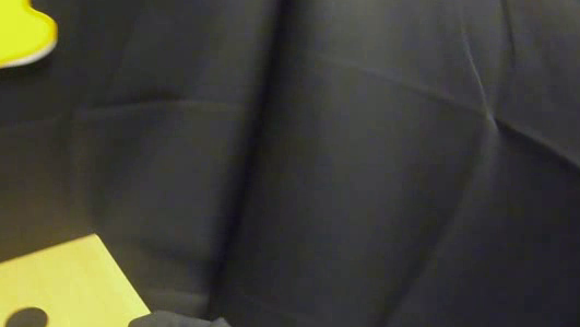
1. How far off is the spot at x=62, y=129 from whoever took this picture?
32.9 centimetres
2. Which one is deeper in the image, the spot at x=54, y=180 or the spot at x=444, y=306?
the spot at x=444, y=306
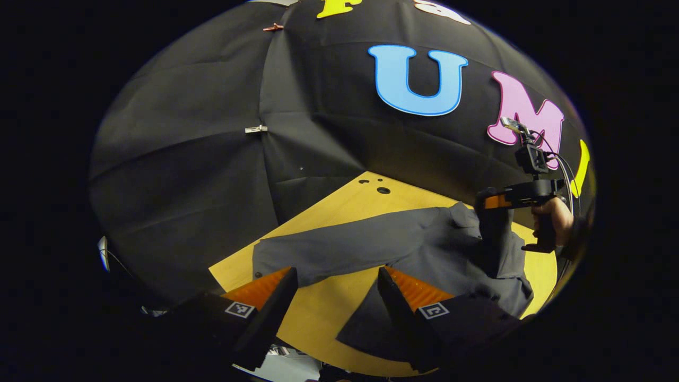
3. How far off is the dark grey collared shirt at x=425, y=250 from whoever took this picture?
36.4 centimetres
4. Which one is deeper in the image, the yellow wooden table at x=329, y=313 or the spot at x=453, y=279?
the spot at x=453, y=279
